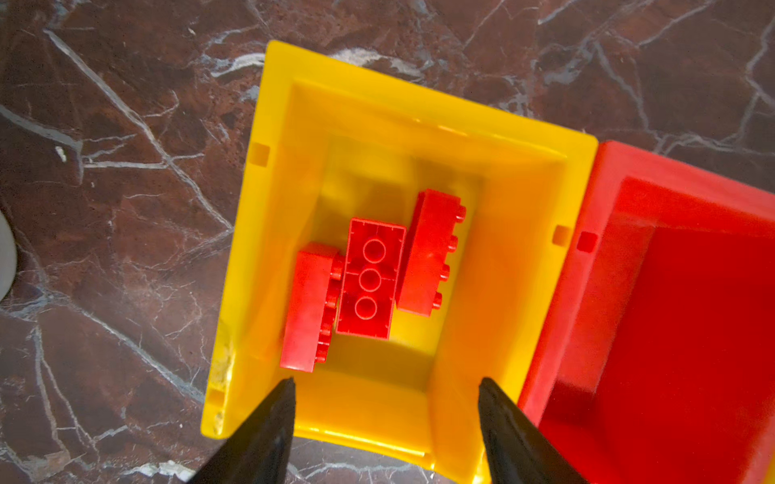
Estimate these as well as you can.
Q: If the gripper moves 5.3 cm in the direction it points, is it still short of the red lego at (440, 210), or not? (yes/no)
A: Yes
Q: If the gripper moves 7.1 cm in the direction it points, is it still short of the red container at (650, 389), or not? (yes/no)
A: No
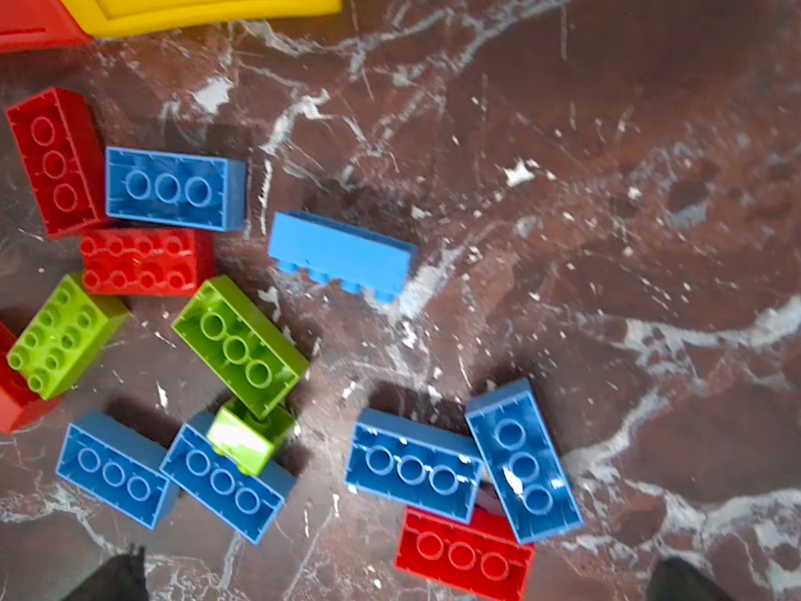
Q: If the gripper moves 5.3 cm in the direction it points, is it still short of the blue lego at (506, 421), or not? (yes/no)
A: Yes
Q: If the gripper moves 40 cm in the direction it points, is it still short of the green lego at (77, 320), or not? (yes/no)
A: No
